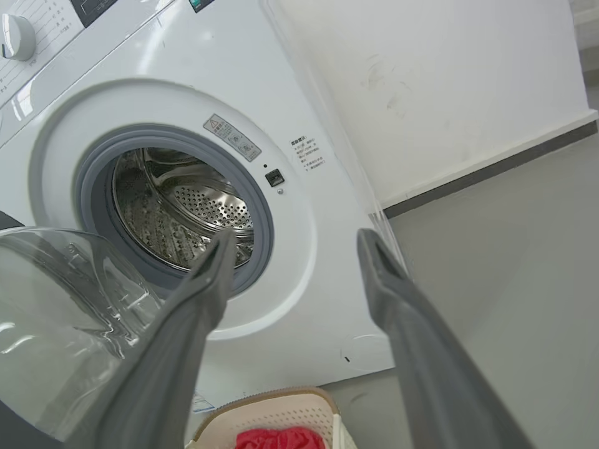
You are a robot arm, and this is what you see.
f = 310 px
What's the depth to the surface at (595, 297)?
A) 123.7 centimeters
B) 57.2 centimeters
B

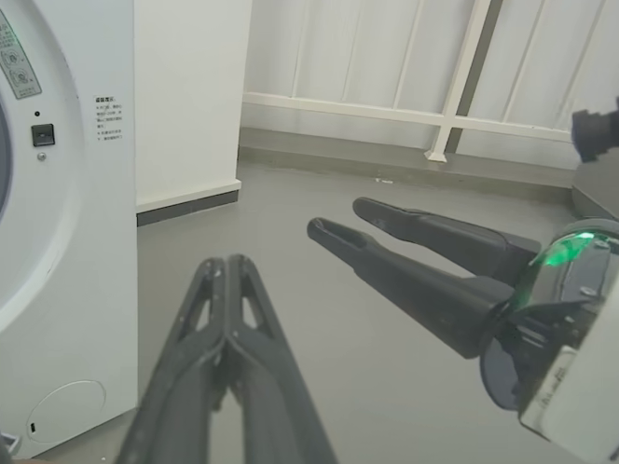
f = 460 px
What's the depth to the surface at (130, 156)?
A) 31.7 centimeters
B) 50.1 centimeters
B

